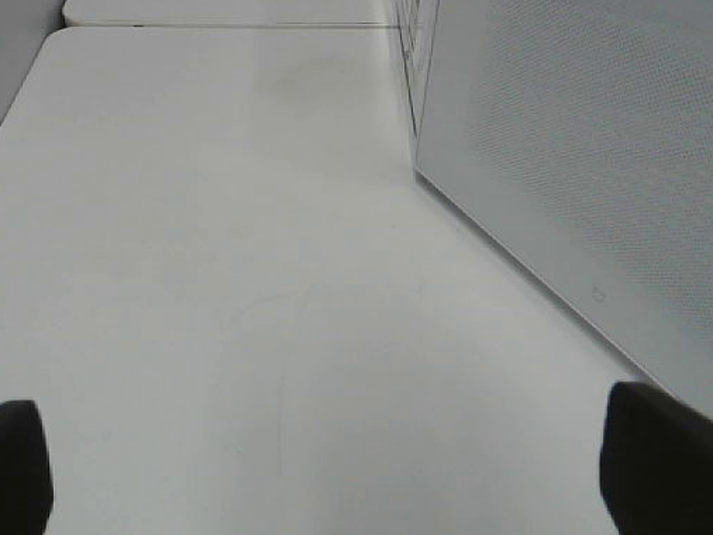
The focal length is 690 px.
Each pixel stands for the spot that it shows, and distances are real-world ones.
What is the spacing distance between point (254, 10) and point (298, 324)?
0.411 m

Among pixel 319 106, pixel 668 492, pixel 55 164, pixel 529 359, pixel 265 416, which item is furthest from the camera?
pixel 319 106

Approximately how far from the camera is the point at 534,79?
1.303 ft

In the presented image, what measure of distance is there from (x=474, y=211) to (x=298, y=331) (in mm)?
157

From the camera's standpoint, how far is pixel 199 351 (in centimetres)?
43.5

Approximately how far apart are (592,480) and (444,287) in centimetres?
15.1

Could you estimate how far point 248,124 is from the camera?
1.943ft

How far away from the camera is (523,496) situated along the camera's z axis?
0.383 metres

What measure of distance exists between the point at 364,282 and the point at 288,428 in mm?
122

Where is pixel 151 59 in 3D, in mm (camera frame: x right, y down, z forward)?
(-196, -198, 653)

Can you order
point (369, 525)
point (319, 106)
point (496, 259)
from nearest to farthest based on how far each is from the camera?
point (369, 525)
point (496, 259)
point (319, 106)

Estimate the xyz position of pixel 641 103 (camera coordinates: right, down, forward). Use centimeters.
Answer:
(13.8, -8.0, 34.6)

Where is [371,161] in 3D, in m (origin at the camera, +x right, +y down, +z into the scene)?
(0.012, -0.087, 0.566)

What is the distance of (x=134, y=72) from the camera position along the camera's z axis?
2.094 ft

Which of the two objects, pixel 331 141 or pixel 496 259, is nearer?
pixel 496 259

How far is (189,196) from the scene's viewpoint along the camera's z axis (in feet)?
1.739

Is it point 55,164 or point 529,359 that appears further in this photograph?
point 55,164

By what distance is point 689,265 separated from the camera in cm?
36.6

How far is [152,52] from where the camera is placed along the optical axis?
2.173 ft

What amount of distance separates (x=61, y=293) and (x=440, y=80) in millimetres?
294

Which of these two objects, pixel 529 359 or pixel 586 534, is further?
pixel 529 359

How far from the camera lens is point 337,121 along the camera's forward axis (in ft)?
1.966

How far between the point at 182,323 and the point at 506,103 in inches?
9.70
